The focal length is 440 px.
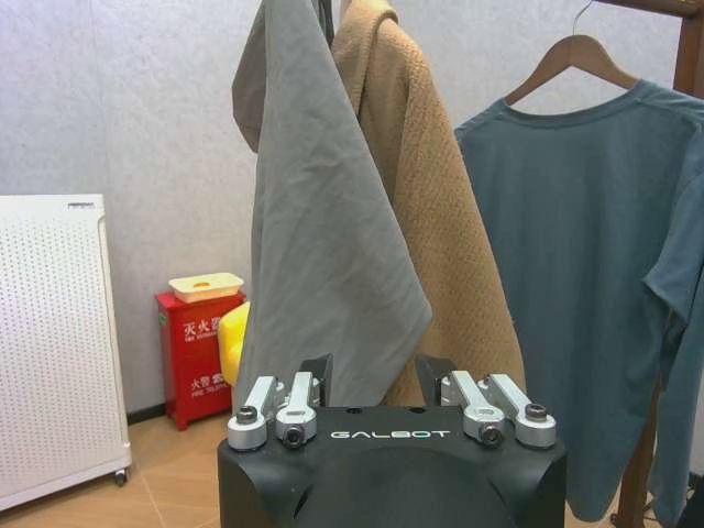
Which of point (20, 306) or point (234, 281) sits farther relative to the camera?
point (234, 281)

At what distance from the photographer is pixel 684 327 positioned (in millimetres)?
626

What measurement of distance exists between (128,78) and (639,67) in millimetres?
1931

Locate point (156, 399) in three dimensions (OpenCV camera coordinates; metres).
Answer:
(-0.914, 0.596, 1.987)

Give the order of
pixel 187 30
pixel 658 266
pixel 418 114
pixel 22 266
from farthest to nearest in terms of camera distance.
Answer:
pixel 187 30 → pixel 22 266 → pixel 658 266 → pixel 418 114

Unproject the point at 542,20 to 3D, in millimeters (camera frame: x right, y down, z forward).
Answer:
(786, -1049, 1796)

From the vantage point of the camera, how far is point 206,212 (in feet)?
6.50

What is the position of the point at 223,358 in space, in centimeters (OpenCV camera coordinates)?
(-57.7, 38.5, 190.4)

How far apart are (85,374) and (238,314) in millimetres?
622

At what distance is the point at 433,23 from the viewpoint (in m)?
2.23

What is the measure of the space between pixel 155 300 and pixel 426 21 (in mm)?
1949

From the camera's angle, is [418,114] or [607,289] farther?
[607,289]

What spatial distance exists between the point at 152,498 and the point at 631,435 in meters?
1.50

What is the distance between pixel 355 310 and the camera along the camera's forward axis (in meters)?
0.29

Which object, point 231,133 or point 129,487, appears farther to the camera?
point 231,133

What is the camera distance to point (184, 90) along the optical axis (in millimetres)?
1838

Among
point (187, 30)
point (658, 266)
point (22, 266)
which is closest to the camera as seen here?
point (658, 266)

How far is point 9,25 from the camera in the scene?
145.9 centimetres

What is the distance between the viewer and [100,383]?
1475mm

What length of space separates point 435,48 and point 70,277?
6.477ft

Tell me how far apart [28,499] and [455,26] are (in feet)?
8.56

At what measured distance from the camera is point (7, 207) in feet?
4.05

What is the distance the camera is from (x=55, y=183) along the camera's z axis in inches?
63.22
